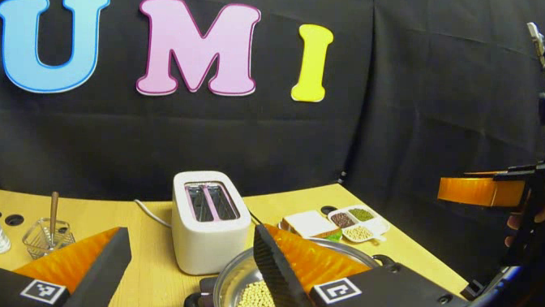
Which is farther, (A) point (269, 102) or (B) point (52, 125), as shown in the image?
(A) point (269, 102)

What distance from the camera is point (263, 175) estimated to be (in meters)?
0.936

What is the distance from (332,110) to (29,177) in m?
1.100

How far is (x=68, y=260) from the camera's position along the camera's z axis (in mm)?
84

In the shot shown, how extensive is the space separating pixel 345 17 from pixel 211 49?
559 mm

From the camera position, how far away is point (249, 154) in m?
0.867

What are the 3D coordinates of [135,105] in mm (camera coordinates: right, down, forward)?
(-366, -144, 617)

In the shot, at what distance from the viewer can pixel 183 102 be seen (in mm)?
678

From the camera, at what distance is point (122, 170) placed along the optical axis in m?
0.686

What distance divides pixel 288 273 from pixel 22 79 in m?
0.769

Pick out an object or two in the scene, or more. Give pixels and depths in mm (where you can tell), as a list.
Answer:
- steel pot [236,287]: 332 mm
- white toaster [208,220]: 434 mm
- wire basket [42,234]

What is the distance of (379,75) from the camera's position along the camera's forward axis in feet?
3.310

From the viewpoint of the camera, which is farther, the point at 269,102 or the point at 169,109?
the point at 269,102

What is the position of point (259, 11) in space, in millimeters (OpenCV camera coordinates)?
(-11, -477, 679)

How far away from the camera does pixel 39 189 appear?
568mm

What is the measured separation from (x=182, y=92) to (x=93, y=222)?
1.539 ft

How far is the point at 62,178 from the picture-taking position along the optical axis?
59.9 centimetres
